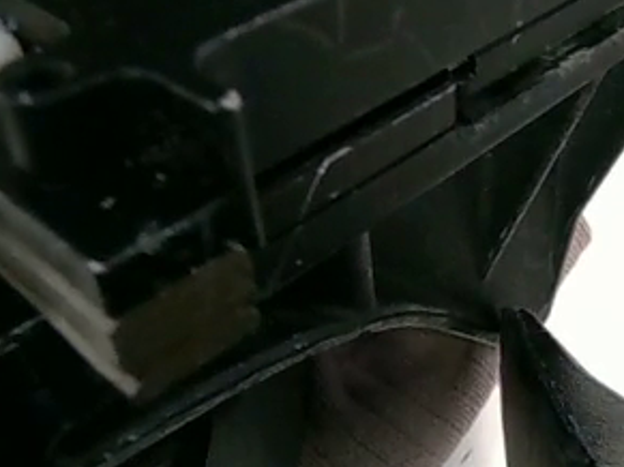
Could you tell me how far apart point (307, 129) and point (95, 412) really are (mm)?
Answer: Estimated: 27 millimeters.
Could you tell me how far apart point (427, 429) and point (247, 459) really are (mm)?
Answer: Estimated: 64 millimeters.
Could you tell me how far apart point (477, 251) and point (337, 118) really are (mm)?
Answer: Estimated: 68 millimeters.
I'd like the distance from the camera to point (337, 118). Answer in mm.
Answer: Around 59 millimeters.
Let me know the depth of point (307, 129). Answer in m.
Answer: About 0.057 meters from the camera.
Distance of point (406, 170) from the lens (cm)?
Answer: 7.4 centimeters.
